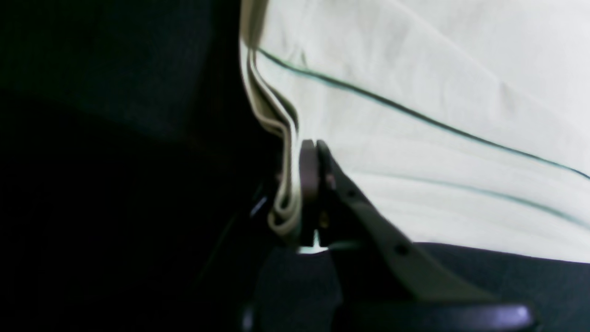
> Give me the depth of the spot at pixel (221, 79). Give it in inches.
4.6 inches
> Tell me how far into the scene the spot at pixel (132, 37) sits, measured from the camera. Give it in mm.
107 millimetres
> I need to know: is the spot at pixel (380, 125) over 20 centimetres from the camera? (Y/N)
N
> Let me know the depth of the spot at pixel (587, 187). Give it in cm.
16.4 centimetres
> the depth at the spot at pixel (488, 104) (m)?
0.141 metres
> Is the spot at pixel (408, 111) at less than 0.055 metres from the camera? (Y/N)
N
